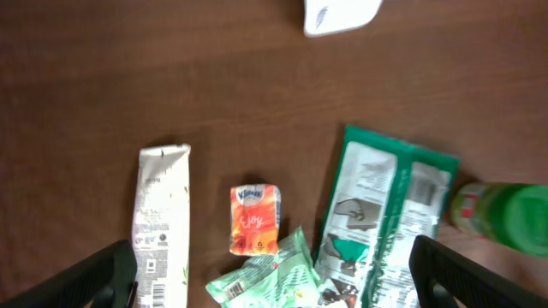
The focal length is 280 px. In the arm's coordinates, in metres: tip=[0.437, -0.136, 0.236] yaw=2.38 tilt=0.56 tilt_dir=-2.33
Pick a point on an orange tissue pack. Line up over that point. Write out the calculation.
Orange tissue pack: at (255, 199)
Spot straight below the gripper: (273, 204)
Offset right in the image ≈ -0.020 m
Offset up in the image ≈ 0.005 m
Image right, in the arm's axes = (cos(yaw), sin(yaw)) = (cos(2.38), sin(2.38)) = (-0.724, 0.690)
Image up, in the arm's axes = (-sin(yaw), cos(yaw)) = (-0.690, -0.724)
Move = offset right × image right + offset up × image up = -0.020 × (-0.724, 0.690) + 0.005 × (-0.690, -0.724) = (0.011, -0.017) m
Target = tip + move = (0.437, -0.136) + (0.011, -0.017) = (0.448, -0.153) m
Distance to move = √(0.011² + (-0.017)²) = 0.02025 m
Lined up before moving (within 0.02 m)? 0.02025 ≥ 0.02, so no
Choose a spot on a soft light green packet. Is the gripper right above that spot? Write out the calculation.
Soft light green packet: at (275, 281)
Spot straight below the gripper: (273, 204)
Offset right in the image ≈ 0.003 m
Offset up in the image ≈ -0.083 m
Image right, in the arm's axes = (cos(yaw), sin(yaw)) = (cos(2.38), sin(2.38)) = (-0.724, 0.690)
Image up, in the arm's axes = (-sin(yaw), cos(yaw)) = (-0.690, -0.724)
Move = offset right × image right + offset up × image up = 0.003 × (-0.724, 0.690) + (-0.083) × (-0.690, -0.724) = (0.055, 0.062) m
Target = tip + move = (0.437, -0.136) + (0.055, 0.062) = (0.492, -0.074) m
Distance to move = √(0.055² + 0.062²) = 0.083 m
Lined up (within 0.02 m)? 0.083 ≥ 0.02, so no
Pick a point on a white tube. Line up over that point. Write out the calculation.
White tube: at (160, 229)
Spot straight below the gripper: (273, 204)
Offset right in the image ≈ -0.124 m
Offset up in the image ≈ -0.029 m
Image right, in the arm's axes = (cos(yaw), sin(yaw)) = (cos(2.38), sin(2.38)) = (-0.724, 0.690)
Image up, in the arm's axes = (-sin(yaw), cos(yaw)) = (-0.690, -0.724)
Move = offset right × image right + offset up × image up = -0.124 × (-0.724, 0.690) + (-0.029) × (-0.690, -0.724) = (0.110, -0.065) m
Target = tip + move = (0.437, -0.136) + (0.110, -0.065) = (0.547, -0.201) m
Distance to move = √(0.110² + (-0.065)²) = 0.128 m
Lined up before moving (within 0.02 m)? 0.128 ≥ 0.02, so no
